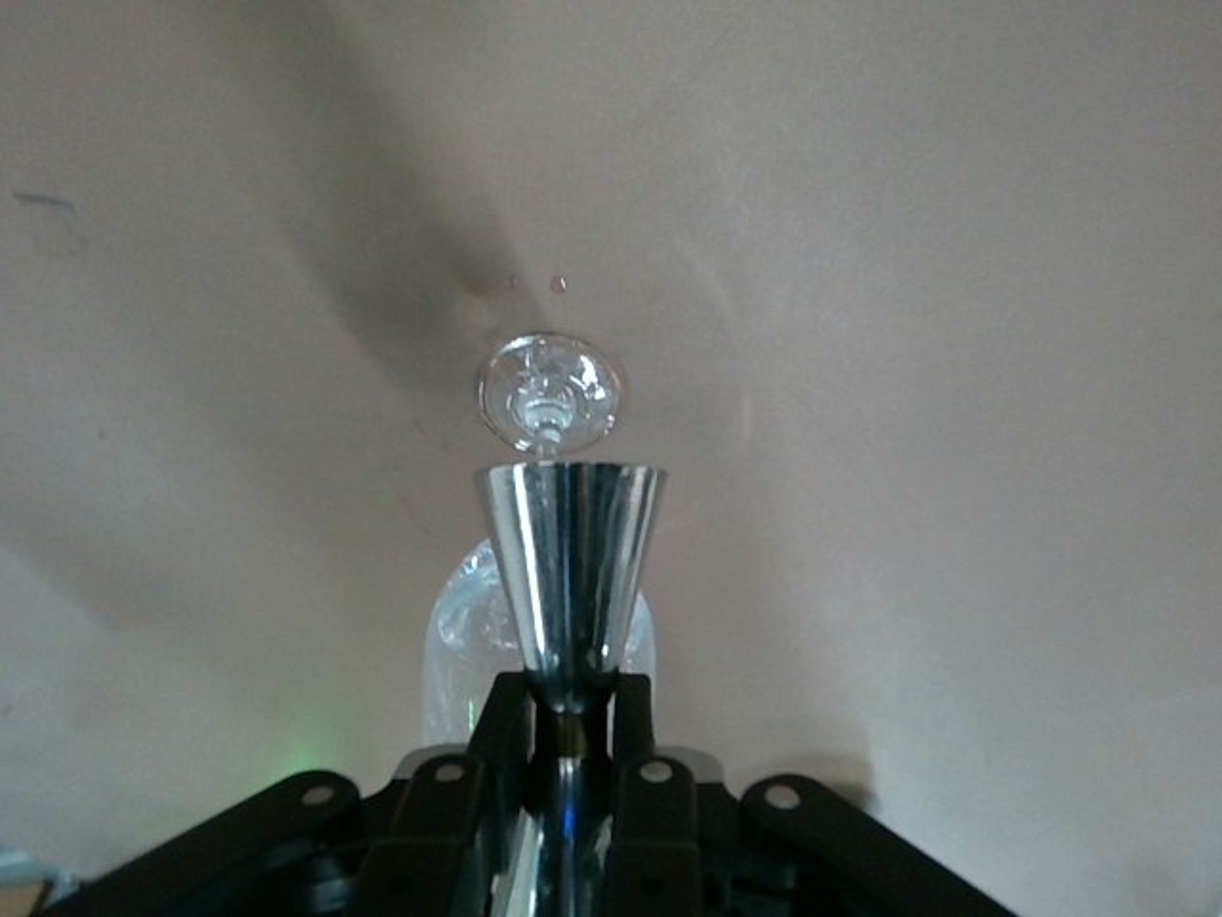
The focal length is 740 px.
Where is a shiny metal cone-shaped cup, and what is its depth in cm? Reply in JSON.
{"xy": [569, 524], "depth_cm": 14.1}
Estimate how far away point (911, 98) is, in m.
0.270
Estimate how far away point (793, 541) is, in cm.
43.3
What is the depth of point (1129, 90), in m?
0.271
